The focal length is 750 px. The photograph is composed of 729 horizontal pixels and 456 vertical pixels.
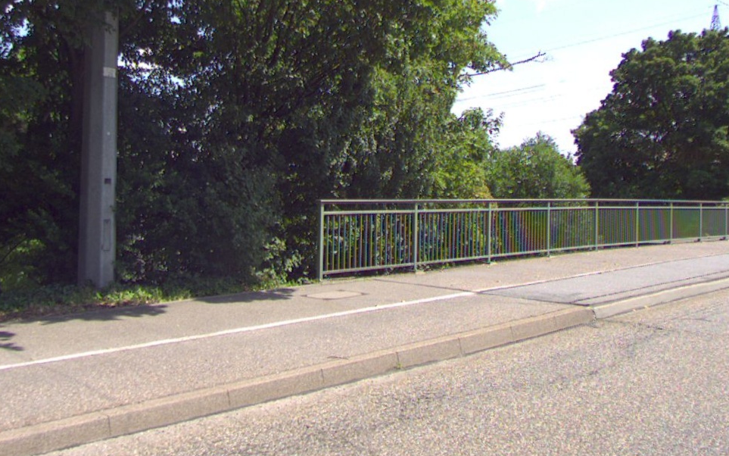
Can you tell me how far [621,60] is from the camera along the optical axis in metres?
49.1

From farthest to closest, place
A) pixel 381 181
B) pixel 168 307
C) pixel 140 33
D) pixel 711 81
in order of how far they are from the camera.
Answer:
pixel 711 81
pixel 140 33
pixel 381 181
pixel 168 307

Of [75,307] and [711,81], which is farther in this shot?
[711,81]

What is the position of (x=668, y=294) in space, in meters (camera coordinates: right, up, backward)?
(4.24, -0.89, -11.83)

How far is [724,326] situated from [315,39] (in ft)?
27.0

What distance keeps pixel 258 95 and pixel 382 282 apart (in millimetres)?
4433

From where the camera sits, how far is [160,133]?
33.3 feet

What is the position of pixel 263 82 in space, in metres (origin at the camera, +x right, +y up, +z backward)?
(-1.62, 2.21, -11.78)

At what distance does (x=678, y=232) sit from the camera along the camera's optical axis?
2303 centimetres

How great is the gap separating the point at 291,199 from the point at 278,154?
2.15 m

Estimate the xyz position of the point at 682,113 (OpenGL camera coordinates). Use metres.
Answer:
(18.07, 6.51, -47.67)

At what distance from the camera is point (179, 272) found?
34.6 ft

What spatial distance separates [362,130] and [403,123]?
0.69m

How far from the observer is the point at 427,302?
385 inches

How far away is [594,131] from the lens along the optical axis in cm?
4958

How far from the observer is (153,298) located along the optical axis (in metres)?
9.26

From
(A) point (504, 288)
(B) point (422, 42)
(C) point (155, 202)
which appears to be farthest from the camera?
(B) point (422, 42)

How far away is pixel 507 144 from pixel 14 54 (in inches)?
639

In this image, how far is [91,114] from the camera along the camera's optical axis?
31.1ft

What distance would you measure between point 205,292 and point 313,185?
12.6 ft

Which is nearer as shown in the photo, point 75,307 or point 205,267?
point 75,307

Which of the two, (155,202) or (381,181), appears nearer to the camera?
(155,202)

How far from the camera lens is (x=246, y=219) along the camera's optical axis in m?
10.5
